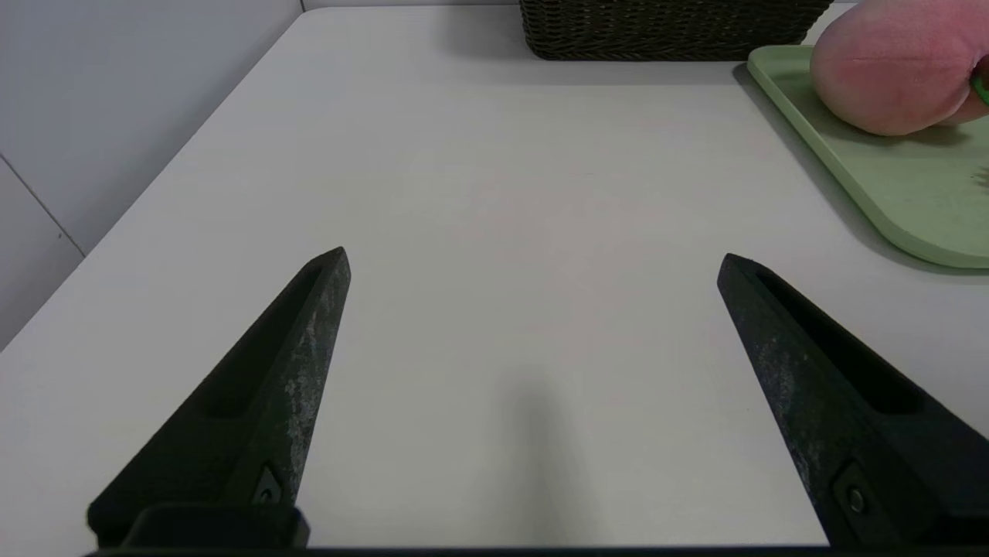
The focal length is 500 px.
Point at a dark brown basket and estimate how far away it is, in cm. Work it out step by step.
Pixel: (578, 29)
Edge pixels: (525, 30), (807, 30)
Span in the image = 807 - 525 = 282 px
True span ≈ 23.3 cm
Depth = focal length · true span / span in the image = 500 · 23.3 / 282 = 41.3 cm
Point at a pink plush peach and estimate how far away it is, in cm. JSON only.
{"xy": [901, 51], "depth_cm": 28.8}
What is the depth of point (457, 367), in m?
0.210
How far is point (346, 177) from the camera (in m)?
0.313
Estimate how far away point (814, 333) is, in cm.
9.8
